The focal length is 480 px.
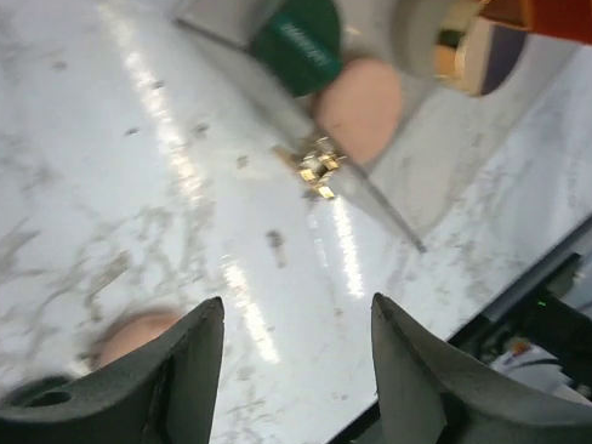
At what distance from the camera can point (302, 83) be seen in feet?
0.77

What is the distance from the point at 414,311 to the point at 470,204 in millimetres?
108

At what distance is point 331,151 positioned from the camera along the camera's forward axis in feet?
0.74

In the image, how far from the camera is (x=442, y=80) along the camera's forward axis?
0.26 m

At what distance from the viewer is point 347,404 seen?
435mm

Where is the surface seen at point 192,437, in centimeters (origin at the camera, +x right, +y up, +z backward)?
(-2.3, -4.8, -10.4)

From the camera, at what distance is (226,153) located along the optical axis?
242mm

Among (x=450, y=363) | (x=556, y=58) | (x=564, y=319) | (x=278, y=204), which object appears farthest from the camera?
(x=564, y=319)

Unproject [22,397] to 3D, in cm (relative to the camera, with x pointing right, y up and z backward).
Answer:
(-13.6, -8.7, -23.2)

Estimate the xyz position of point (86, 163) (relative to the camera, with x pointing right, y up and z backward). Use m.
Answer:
(-0.089, 0.025, -0.203)

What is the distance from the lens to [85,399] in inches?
2.85

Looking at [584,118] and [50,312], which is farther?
[584,118]

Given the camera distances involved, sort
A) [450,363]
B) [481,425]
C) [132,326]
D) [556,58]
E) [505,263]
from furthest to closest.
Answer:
1. [505,263]
2. [556,58]
3. [132,326]
4. [450,363]
5. [481,425]

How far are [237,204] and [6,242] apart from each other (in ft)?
0.36

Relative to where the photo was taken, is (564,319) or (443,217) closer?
(443,217)

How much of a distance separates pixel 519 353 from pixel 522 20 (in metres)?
0.49

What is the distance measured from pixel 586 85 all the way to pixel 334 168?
1.105 ft

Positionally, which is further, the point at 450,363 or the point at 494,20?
the point at 494,20

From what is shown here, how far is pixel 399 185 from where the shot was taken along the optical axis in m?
0.34

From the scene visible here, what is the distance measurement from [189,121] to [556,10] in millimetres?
221

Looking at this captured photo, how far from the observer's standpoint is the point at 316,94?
257mm

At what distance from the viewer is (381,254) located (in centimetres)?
36.0

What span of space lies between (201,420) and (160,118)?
5.61 inches
